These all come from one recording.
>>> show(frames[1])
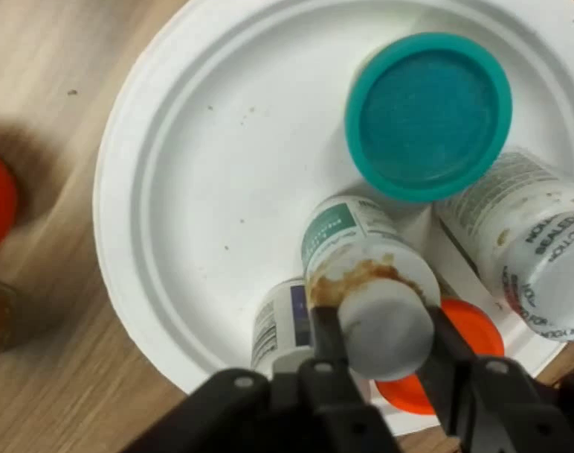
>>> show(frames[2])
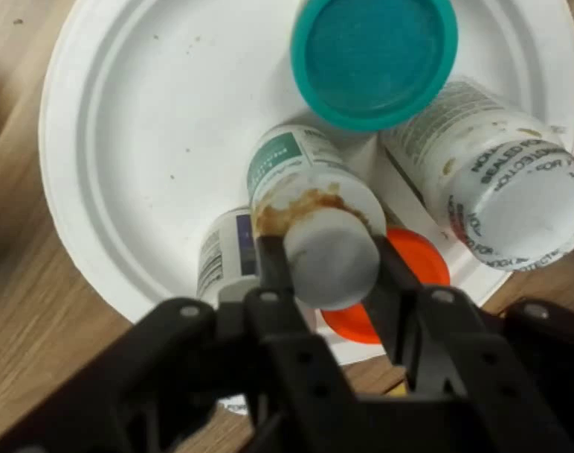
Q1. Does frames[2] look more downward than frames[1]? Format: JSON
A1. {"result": "yes"}

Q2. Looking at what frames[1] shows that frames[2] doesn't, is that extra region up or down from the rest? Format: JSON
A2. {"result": "up"}

